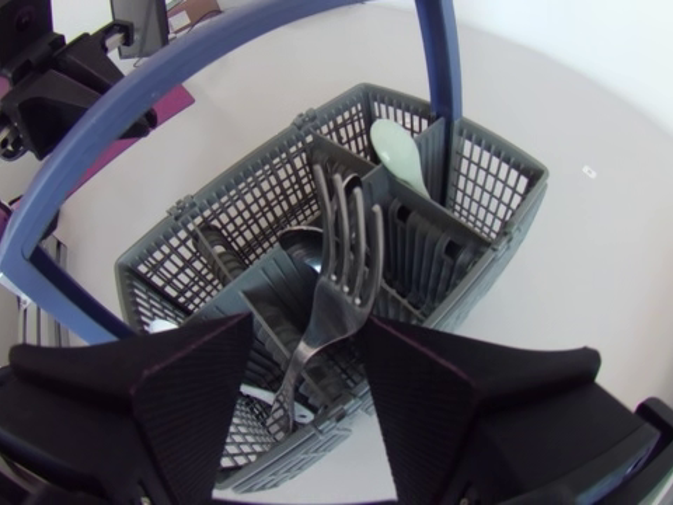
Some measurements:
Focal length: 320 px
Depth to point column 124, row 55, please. Close to 34.3 inches.
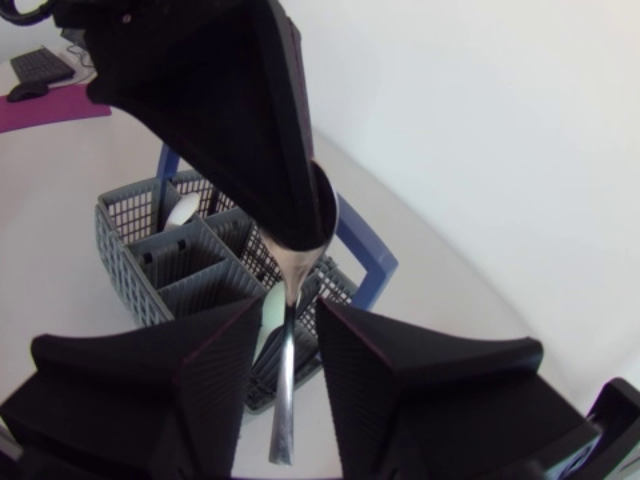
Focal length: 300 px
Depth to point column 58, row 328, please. Close to 8.3 inches.
